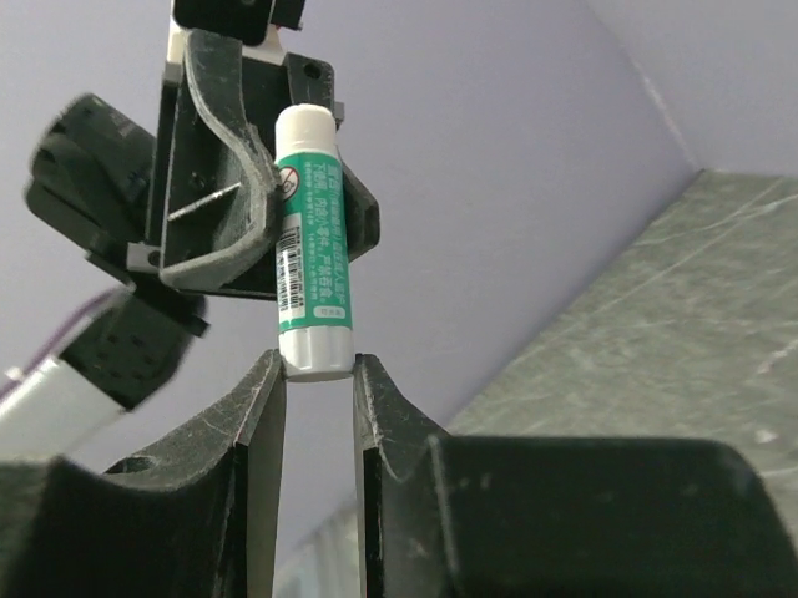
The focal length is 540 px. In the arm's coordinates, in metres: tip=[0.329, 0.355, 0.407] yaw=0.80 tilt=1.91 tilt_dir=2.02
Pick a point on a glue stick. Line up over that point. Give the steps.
Glue stick: pixel (314, 237)
Where the gripper would land: below the picture
Gap right in the picture: about 0.023 m
Gap up in the picture: about 0.002 m
Picture right, in the arm's axes = (cos(yaw), sin(yaw)) = (cos(0.80), sin(0.80)) = (0.697, 0.717)
Picture up, in the arm's axes = (-sin(yaw), cos(yaw)) = (-0.717, 0.697)
Move = gap right * picture right + gap up * picture up = 0.023 * (0.697, 0.717) + 0.002 * (-0.717, 0.697) = (0.015, 0.018) m
Target = tip + move = (0.329, 0.355) + (0.015, 0.018) = (0.344, 0.373) m
Length of the move = sqrt(0.015^2 + 0.018^2) = 0.023 m
Lined up to begin with (within 0.02 m)? 0.023 >= 0.02, so no
